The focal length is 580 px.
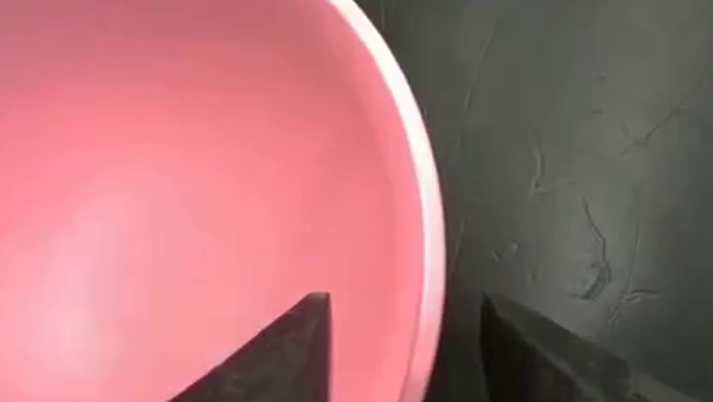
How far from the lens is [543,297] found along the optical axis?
0.169 meters

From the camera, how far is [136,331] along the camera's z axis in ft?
0.559

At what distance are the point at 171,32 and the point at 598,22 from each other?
5.03 inches

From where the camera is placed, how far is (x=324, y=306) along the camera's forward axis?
3.89 inches

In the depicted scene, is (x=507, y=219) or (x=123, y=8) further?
(x=507, y=219)

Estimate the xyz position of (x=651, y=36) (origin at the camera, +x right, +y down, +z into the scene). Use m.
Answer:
(0.090, -0.050, 0.177)

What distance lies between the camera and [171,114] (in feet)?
0.550

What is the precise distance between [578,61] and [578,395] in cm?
13.7

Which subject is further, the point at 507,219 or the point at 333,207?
the point at 507,219

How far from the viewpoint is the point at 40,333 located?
0.554 feet

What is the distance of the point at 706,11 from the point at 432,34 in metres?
0.083

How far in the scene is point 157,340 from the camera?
0.556 ft

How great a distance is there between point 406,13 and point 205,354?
126 mm

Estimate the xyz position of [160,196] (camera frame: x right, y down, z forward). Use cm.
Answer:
(-6.0, -0.1, 17.6)

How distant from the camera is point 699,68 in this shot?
0.173 meters

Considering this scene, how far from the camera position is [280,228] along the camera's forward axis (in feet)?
0.545

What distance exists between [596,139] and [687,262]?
44 millimetres

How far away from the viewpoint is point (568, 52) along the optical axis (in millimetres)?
181

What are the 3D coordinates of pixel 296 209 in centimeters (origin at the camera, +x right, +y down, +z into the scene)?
(-1.7, 0.2, 16.2)

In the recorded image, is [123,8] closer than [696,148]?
Yes

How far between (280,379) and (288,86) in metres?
0.094
